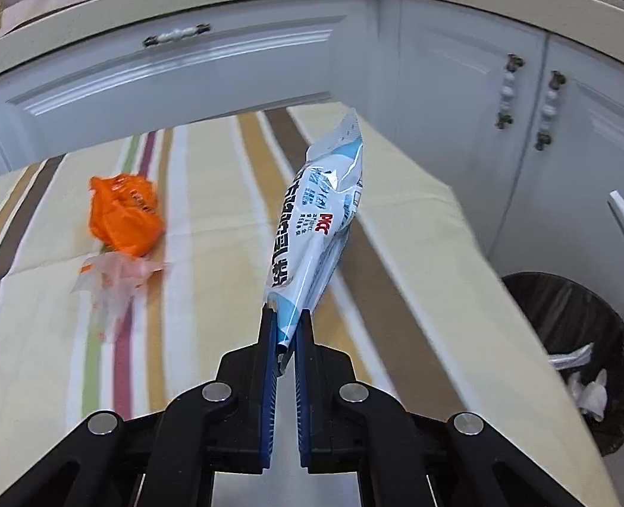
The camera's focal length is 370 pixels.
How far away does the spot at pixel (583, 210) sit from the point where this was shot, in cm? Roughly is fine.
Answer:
41 centimetres
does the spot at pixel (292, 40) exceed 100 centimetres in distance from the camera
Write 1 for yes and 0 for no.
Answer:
0
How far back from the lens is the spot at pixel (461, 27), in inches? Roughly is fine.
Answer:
19 inches
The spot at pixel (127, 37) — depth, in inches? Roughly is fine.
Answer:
19 inches
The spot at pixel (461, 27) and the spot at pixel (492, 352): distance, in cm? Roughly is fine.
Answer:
54 centimetres
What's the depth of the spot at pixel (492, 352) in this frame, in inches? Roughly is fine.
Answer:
7 inches
